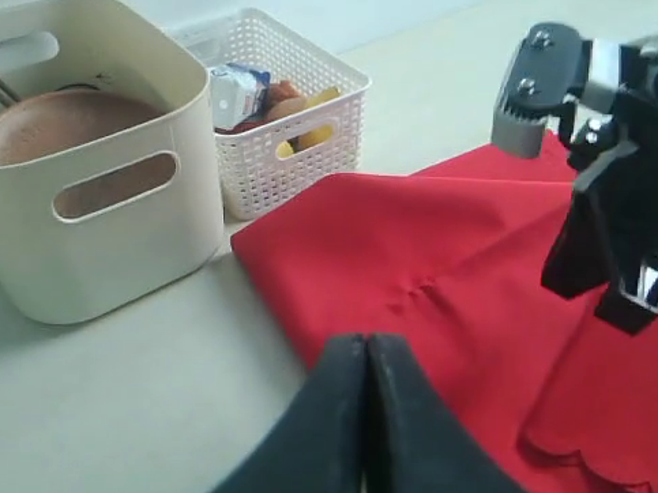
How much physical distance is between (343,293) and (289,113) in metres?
0.196

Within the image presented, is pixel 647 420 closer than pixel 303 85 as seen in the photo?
Yes

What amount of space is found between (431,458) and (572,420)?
354 millimetres

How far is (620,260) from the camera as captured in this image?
0.314 metres

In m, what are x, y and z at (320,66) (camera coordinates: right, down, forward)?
(-0.008, -0.165, 0.605)

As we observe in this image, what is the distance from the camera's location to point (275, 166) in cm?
53.5

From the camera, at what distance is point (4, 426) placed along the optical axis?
42.6 centimetres

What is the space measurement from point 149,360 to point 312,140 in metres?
0.215

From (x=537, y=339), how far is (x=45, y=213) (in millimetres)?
318

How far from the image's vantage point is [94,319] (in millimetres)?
486

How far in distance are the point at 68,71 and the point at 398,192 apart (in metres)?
0.327

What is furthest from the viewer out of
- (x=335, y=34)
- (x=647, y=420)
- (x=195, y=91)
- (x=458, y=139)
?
(x=335, y=34)

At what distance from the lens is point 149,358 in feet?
1.499

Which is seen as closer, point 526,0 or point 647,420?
point 647,420

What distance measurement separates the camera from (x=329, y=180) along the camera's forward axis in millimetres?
521

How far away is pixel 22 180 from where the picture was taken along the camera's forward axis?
0.386 metres

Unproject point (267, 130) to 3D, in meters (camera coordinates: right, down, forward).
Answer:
(-0.046, -0.088, 0.506)

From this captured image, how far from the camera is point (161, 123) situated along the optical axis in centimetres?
41.3

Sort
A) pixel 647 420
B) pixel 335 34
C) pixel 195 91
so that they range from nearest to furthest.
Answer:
pixel 647 420 → pixel 195 91 → pixel 335 34

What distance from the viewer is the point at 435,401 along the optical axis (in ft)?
0.304

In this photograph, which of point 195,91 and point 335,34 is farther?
point 335,34

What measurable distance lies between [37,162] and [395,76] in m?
0.448

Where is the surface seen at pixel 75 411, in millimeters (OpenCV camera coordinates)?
(-154, 100, 429)
